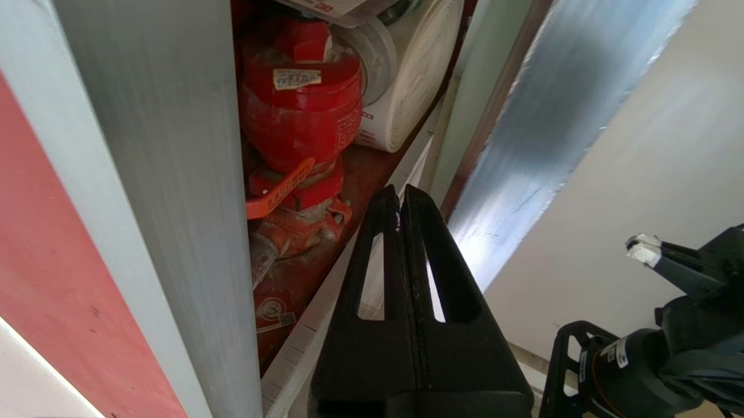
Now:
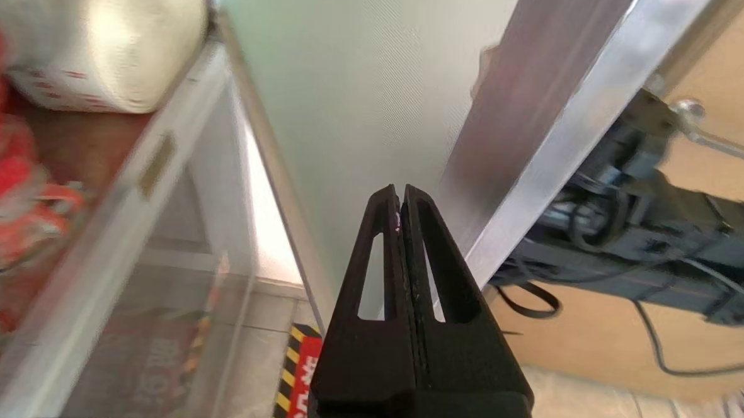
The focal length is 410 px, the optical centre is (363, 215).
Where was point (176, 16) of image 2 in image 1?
[429, 76]
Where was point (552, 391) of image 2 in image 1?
out of view
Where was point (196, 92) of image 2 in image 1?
[422, 140]
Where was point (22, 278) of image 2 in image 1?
[295, 269]
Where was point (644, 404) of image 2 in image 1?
out of view
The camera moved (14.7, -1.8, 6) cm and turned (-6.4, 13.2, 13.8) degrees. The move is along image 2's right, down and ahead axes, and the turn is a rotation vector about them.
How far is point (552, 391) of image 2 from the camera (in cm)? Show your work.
Same point in image 1: out of view, so can't triangulate
Depth ≈ 128.0 cm
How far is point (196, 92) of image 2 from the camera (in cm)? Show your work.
Same point in image 1: (422, 140)
Lens distortion: small
Corrected for the turn = (422, 140) rotated by (6.4, -13.2, -13.8) degrees = (302, 91)
Parallax in x = 302 - 196 = 106 px
Pixels from centre = 302 - 363 = -61 px
Depth = (focal length * move right - pixels from centre * move ahead) / parallax = (410 * 14.7 - (-61) * 6) / 106 = (6027 - (-366)) / 106 = 6393 / 106 = 60.3 cm
